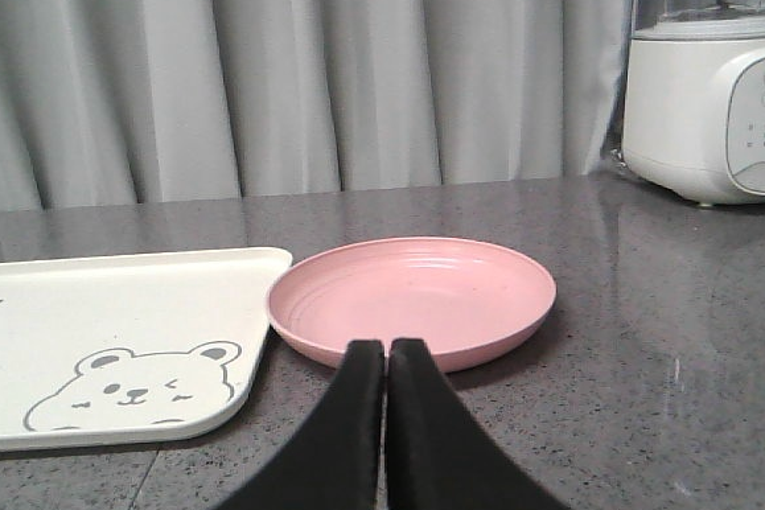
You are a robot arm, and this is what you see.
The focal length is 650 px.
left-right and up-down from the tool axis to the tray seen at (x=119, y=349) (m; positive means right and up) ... [-0.17, -0.16]
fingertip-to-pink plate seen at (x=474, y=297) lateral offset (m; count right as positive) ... +0.07
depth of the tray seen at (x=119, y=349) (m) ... 0.44
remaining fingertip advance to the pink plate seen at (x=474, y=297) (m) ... 0.32
